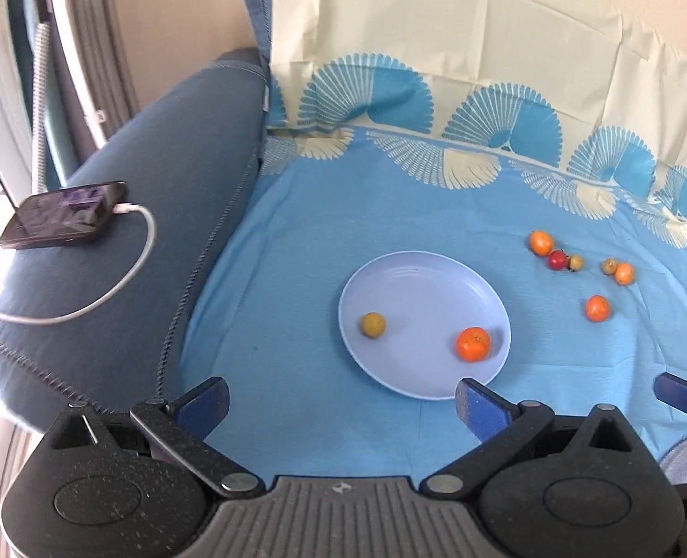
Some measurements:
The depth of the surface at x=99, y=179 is 30 cm.
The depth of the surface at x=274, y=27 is 52 cm.
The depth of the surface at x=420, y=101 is 59 cm.
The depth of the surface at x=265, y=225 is 48 cm.
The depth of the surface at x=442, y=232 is 49 cm.
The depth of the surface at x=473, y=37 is 50 cm.
